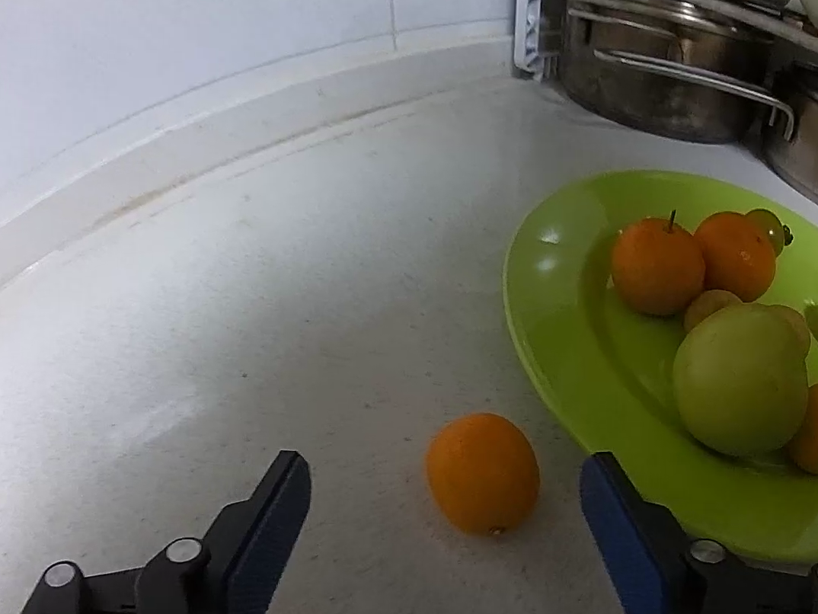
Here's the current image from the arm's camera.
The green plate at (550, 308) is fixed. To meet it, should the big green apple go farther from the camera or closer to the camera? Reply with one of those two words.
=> farther
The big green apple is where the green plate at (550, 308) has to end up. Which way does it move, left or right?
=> right
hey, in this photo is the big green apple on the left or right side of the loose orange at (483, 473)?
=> right
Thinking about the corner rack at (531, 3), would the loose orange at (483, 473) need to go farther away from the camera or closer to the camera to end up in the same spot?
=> farther
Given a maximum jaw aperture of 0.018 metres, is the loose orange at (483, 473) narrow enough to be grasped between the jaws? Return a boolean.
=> False
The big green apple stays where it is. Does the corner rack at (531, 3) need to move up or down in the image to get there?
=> down
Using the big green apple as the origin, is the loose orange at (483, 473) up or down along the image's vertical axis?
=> down
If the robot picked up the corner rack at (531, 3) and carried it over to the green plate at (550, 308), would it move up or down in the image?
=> down
